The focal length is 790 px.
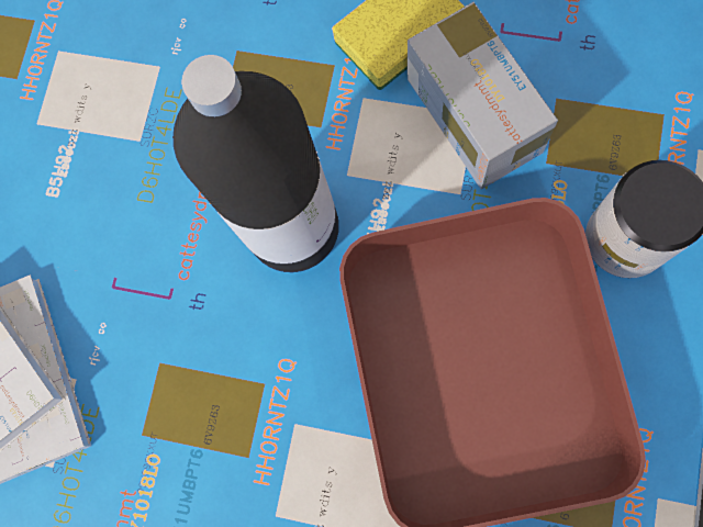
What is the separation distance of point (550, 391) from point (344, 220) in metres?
0.24

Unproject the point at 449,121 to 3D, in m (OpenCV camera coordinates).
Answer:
(0.088, -0.127, 0.701)

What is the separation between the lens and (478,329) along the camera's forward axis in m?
0.70

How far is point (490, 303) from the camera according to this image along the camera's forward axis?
705mm

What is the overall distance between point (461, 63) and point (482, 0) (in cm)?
13.6

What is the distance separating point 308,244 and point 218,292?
123mm

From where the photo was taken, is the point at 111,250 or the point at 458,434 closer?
the point at 458,434

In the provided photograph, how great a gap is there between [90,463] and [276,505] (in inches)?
6.77

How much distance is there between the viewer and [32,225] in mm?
758

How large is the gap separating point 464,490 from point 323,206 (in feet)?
0.89

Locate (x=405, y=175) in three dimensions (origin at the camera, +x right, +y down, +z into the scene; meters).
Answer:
(0.051, -0.083, 0.740)

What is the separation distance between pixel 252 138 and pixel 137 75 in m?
0.37

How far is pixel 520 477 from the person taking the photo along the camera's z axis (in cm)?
67.1

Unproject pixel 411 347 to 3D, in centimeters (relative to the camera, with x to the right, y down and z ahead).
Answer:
(5.3, 7.5, 70.2)

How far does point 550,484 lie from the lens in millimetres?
668

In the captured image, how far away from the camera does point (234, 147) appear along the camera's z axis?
1.543 ft

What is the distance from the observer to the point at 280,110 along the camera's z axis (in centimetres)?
48.7

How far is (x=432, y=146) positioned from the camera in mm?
744

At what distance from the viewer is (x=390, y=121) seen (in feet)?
2.47

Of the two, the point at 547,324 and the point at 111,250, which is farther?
the point at 111,250
